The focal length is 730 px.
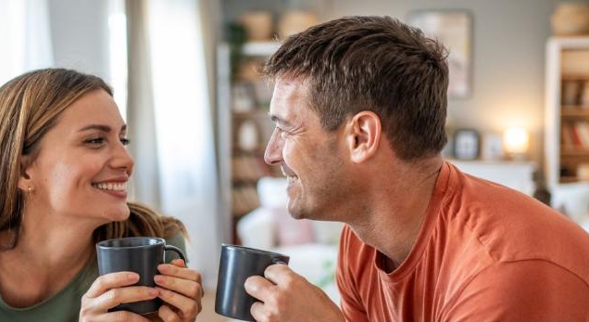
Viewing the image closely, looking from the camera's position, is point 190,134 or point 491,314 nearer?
point 491,314

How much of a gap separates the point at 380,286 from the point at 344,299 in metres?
0.14

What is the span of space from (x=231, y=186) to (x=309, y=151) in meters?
5.85

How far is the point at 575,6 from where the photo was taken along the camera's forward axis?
6.32 meters

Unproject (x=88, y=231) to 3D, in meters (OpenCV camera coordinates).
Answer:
(-0.45, 0.15, 1.60)

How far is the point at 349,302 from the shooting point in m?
1.49

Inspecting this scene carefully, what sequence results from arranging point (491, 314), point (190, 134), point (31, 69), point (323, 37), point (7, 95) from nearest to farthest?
point (491, 314) → point (323, 37) → point (7, 95) → point (31, 69) → point (190, 134)

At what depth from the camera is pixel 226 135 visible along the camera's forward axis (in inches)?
267

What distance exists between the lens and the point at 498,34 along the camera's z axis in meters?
6.87

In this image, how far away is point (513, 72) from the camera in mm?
6880

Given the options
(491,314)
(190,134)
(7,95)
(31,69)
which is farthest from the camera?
(190,134)

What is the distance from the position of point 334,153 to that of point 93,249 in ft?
2.32

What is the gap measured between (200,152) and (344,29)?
500cm

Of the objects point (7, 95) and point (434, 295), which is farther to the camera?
point (7, 95)

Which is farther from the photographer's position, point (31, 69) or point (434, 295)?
point (31, 69)

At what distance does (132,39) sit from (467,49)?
3384 mm

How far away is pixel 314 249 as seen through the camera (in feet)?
16.9

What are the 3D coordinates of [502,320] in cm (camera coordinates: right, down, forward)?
(28, 22, 100)

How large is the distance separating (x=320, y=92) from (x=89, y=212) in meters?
0.62

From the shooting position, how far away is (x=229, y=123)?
678 cm

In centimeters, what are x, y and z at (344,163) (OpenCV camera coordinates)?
(9, 0, 126)

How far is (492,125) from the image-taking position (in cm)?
695

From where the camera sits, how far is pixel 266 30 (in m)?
6.86
